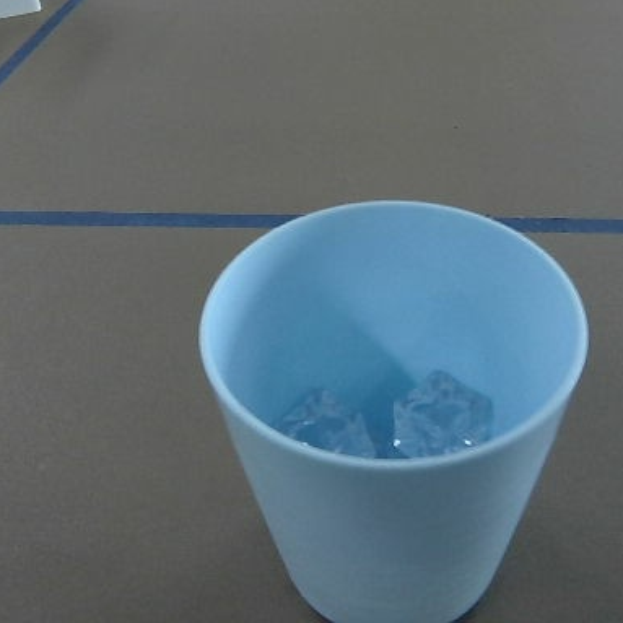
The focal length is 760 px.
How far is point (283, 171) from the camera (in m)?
0.356
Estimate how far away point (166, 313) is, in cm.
28.0
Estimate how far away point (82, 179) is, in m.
0.350
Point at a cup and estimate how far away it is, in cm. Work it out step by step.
Position in the image: (358, 298)
Edge pixels: (293, 581), (447, 206)
Size in the image = √((447 − 293)² + (581 − 206)²) = 405 px
Real size ≈ 9.6 cm
Distance from the camera = focal length × real size ÷ size in the image = 760 × 9.6 ÷ 405 = 18.0 cm
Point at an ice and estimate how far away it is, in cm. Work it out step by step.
Position in the image: (441, 418)
Edge pixels: (394, 414), (492, 414)
Size in the image = 492 − 394 = 98 px
Real size ≈ 2.5 cm
Distance from the camera = focal length × real size ÷ size in the image = 760 × 2.5 ÷ 98 = 19.4 cm
